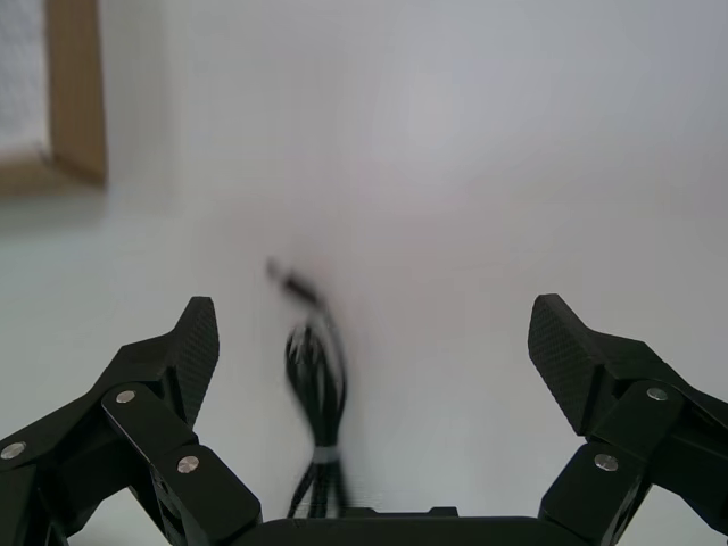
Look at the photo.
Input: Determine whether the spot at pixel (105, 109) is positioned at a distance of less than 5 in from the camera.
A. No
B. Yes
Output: A.
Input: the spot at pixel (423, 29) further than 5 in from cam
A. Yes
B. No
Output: A.
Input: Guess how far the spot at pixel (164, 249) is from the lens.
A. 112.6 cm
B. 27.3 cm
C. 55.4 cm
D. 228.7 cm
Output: B.
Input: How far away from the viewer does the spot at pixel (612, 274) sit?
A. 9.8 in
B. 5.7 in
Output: A.
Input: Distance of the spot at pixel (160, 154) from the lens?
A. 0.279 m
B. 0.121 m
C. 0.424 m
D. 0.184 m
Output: A.
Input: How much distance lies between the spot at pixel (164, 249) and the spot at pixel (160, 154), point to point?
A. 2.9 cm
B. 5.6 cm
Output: B.
